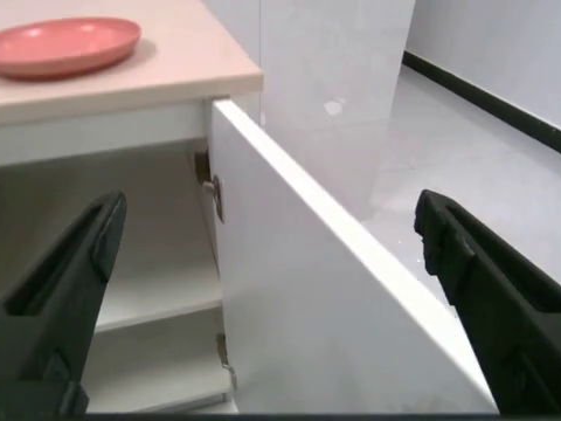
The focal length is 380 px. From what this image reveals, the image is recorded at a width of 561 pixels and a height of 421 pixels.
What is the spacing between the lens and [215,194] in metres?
0.42

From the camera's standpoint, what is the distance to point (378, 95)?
1.15 metres

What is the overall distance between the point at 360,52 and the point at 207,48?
2.435 feet

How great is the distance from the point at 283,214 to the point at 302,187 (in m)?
0.03

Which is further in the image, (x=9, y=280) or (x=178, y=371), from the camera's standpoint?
(x=178, y=371)

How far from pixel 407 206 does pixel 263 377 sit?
102.8 centimetres

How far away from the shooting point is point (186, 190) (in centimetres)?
76.5

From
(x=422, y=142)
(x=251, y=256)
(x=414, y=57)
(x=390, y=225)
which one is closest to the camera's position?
(x=251, y=256)

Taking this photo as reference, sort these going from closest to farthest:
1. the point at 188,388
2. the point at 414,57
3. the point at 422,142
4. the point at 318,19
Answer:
the point at 188,388 → the point at 318,19 → the point at 422,142 → the point at 414,57

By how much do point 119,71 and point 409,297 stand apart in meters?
0.32

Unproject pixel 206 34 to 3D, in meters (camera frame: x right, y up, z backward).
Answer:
(-0.089, 0.208, -0.439)

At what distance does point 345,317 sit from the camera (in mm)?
228

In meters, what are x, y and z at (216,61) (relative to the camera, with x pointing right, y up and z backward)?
(-0.063, 0.145, -0.363)

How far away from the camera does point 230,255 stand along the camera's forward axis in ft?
1.43

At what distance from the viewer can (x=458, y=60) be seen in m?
1.92

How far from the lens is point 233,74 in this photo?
338mm

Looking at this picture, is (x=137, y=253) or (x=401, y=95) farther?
(x=401, y=95)

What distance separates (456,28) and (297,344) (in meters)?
2.04

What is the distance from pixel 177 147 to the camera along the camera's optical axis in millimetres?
861

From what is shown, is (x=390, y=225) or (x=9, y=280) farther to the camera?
(x=390, y=225)

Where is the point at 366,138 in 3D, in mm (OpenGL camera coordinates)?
(269, 230, -1244)

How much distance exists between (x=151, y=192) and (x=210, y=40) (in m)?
0.41

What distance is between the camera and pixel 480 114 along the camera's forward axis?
180.8 centimetres
